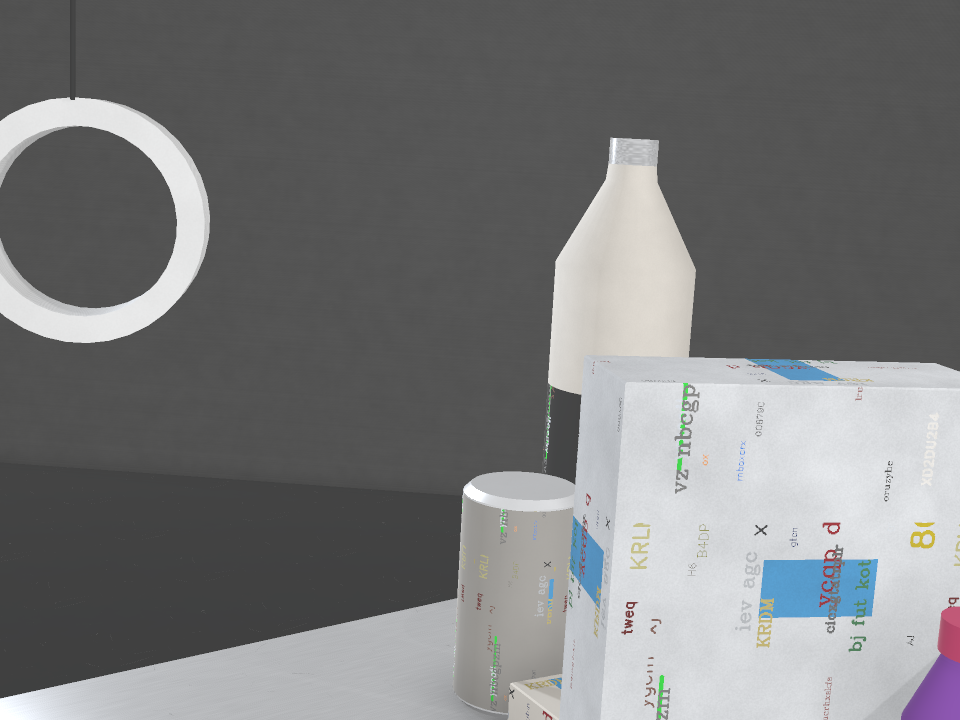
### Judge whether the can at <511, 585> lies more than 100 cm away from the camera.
No

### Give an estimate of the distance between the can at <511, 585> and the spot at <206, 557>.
About 256 cm

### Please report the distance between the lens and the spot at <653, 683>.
About 52 cm

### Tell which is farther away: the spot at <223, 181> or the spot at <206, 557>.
The spot at <223, 181>

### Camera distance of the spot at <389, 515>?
About 355 cm

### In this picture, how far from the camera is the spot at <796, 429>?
About 51 cm

